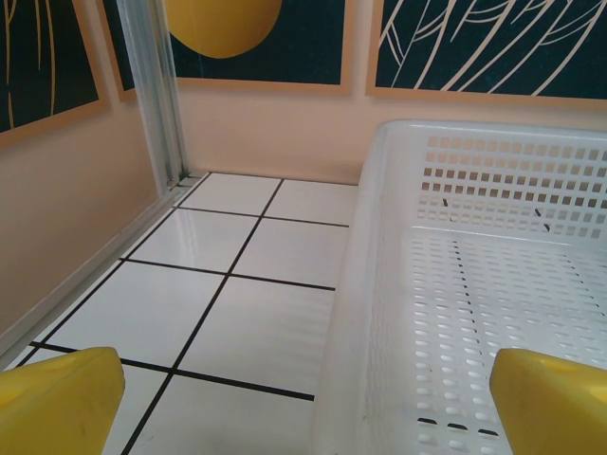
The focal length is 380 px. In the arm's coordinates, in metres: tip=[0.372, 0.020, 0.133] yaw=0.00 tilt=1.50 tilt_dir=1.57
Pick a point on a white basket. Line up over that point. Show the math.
White basket: pixel (475, 258)
Where the gripper would land: (305, 432)
Offset right in the image ≈ 0.157 m
Offset up in the image ≈ 0.215 m
Image right, in the arm's axes = (cos(yaw), sin(yaw)) = (cos(0.00), sin(0.00)) = (1.000, 0.000)
Image up, in the arm's axes = (-sin(yaw), cos(yaw)) = (0.000, 1.000)
Move = offset right × image right + offset up × image up = 0.157 × (1.000, 0.000) + 0.215 × (0.000, 1.000) = (0.157, 0.215) m
Goal = tip + move = (0.372, 0.020) + (0.157, 0.215) = (0.529, 0.235) m
Distance to move = √(0.157² + 0.215²) = 0.266 m
Lined up before the move (within 0.02 m)? 0.266 ≥ 0.02, so no
